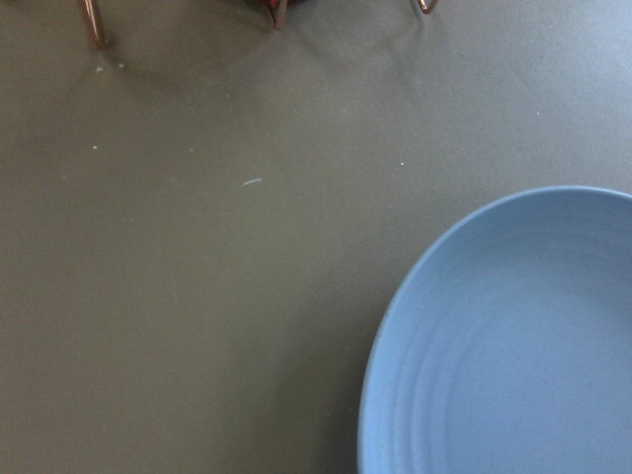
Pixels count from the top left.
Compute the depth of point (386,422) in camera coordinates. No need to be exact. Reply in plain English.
It's about 183 millimeters away.
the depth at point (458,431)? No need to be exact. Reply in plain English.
I'd say 197 millimeters.
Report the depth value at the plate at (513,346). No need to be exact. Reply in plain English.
Maybe 213 millimeters.
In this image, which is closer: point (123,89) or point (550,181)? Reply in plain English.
Should be point (123,89).
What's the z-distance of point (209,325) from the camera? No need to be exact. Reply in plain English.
Depth: 192 millimeters.
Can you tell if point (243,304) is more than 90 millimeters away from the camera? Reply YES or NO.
YES
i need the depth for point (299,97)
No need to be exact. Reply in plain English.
Close to 234 millimeters.
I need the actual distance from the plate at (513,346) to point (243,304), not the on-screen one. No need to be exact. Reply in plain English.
Close to 126 millimeters.
